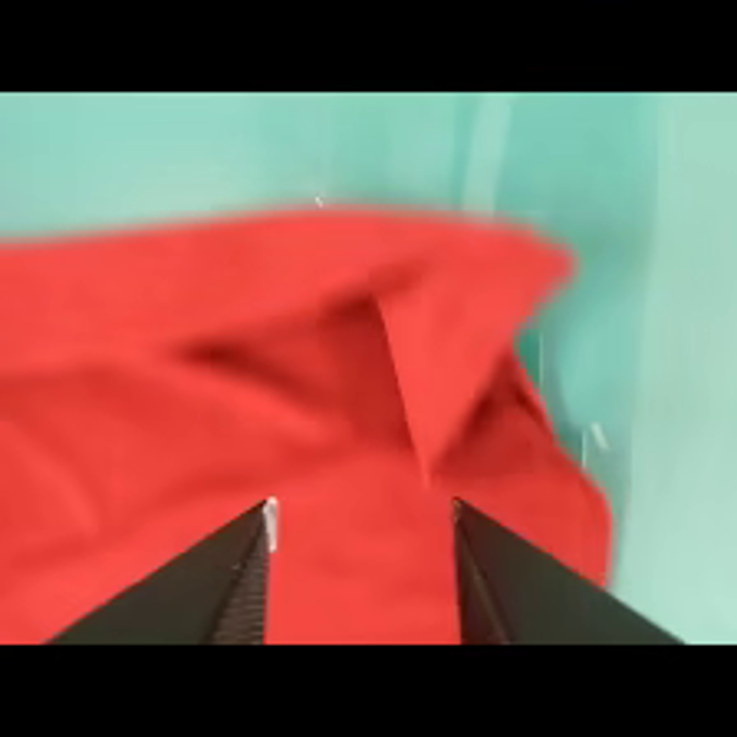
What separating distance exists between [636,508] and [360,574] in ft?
0.424

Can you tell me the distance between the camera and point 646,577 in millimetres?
343

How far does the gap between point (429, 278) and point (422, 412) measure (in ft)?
0.169

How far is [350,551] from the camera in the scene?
0.325 m

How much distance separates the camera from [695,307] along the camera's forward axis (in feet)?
1.087

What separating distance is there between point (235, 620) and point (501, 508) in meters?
0.193

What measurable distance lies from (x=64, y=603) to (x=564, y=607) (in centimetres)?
28.5

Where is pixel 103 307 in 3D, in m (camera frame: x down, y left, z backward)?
(-0.044, 0.093, -0.325)

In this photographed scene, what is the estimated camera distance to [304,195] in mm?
361

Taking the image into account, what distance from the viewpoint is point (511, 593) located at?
134 mm

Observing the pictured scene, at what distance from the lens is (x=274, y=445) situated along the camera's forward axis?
1.054ft

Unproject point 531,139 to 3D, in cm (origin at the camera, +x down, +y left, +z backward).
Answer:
(-12.1, -9.5, -34.0)

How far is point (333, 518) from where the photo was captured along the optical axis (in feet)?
1.058

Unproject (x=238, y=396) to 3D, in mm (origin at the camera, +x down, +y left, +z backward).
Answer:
(-5, 34, -320)

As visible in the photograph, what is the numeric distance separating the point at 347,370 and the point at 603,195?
0.141 meters

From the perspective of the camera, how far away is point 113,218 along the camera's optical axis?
38.0 centimetres

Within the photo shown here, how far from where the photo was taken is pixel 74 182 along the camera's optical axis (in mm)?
383

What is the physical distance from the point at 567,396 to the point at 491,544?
0.212 m
